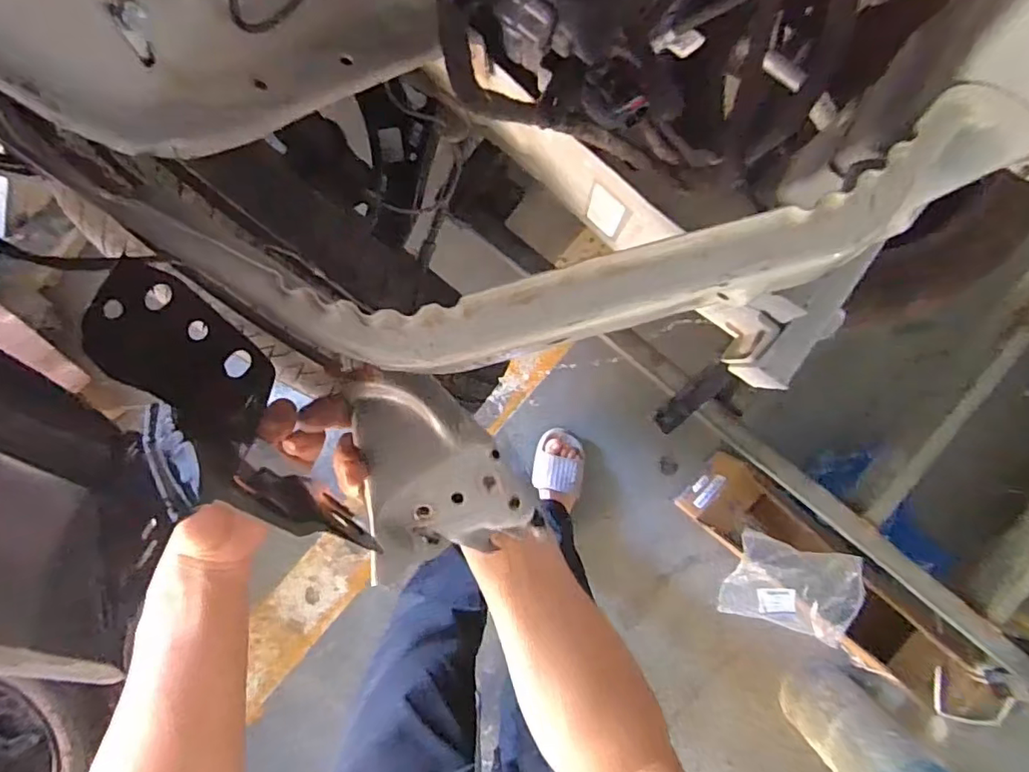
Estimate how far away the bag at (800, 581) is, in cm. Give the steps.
Endpoints: (735, 567), (861, 607)
Physical span ≈ 24.1 cm
Span in pixels = √((861 - 735)² + (607 - 567)²) = 132 px
Focal length ≈ 570 px
Distance from the camera = focal length × physical span / span in pixels = 570 × 24.1 / 132 = 104.1 cm
